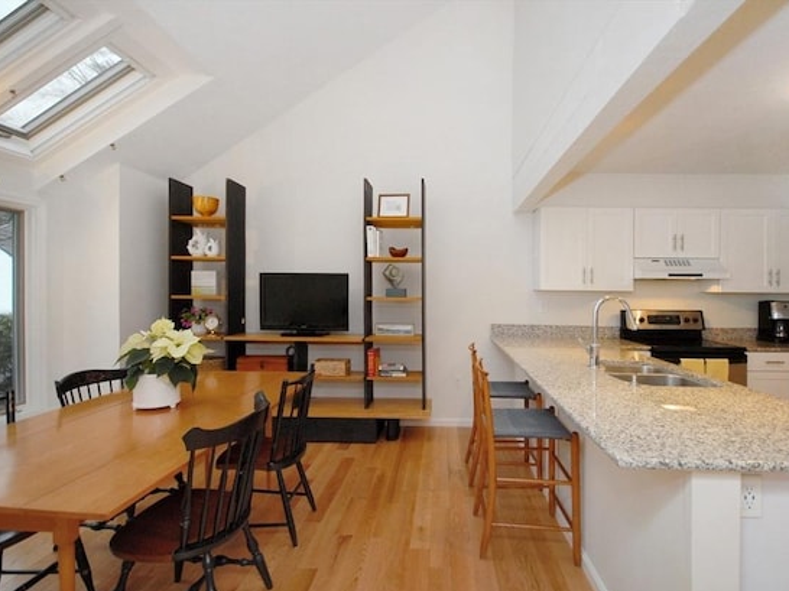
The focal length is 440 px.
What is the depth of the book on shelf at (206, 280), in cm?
409.4
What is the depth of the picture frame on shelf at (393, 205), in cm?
402.0
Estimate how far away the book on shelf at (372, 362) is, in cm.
391.8
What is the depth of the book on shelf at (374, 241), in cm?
387.3
